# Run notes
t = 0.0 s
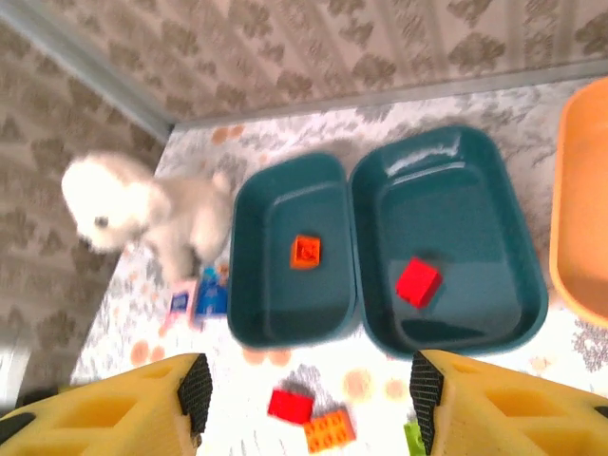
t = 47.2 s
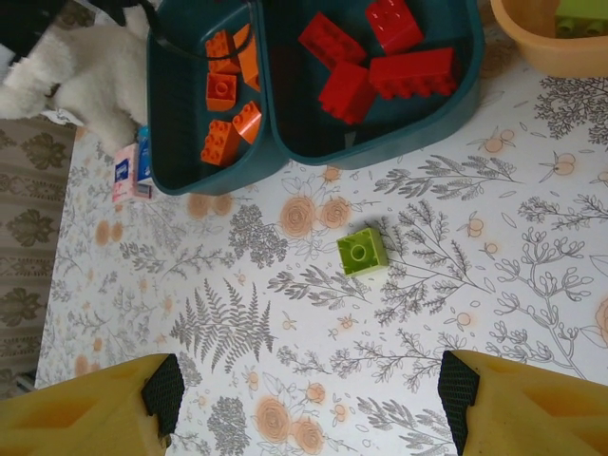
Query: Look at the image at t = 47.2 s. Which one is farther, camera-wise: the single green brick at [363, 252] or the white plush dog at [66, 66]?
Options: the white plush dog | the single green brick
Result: the white plush dog
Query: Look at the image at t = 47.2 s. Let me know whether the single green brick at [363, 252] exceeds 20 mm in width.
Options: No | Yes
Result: Yes
